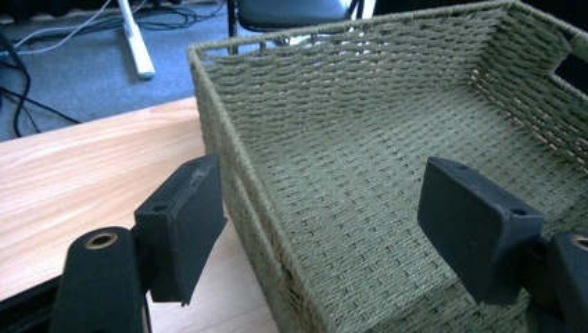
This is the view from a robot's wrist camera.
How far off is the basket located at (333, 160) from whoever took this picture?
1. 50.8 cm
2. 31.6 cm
2. 31.6 cm
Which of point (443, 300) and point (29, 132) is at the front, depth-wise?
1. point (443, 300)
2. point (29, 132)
1. point (443, 300)
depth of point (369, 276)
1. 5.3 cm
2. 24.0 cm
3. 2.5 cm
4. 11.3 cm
2. 24.0 cm
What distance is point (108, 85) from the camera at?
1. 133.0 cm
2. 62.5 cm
1. 133.0 cm
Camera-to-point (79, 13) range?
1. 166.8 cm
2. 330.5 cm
1. 166.8 cm
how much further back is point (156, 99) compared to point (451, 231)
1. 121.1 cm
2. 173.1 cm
1. 121.1 cm
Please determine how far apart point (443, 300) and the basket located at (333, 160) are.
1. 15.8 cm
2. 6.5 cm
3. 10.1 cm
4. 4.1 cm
1. 15.8 cm
